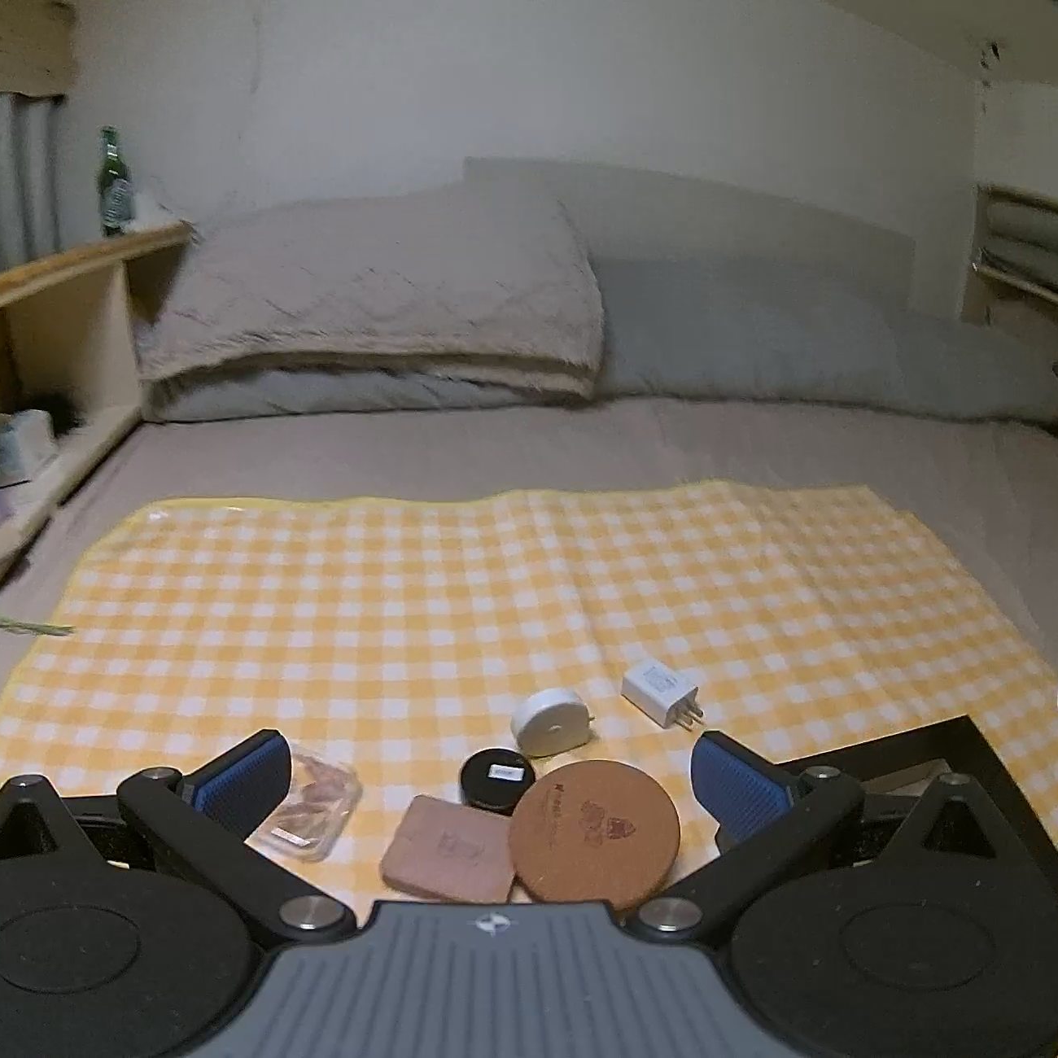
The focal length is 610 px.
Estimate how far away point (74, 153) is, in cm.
78.1
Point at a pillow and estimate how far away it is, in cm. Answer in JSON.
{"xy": [734, 328], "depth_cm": 96.9}
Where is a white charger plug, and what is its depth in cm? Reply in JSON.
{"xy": [662, 692], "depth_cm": 42.5}
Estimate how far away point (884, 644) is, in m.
0.488
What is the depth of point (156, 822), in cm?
7.6
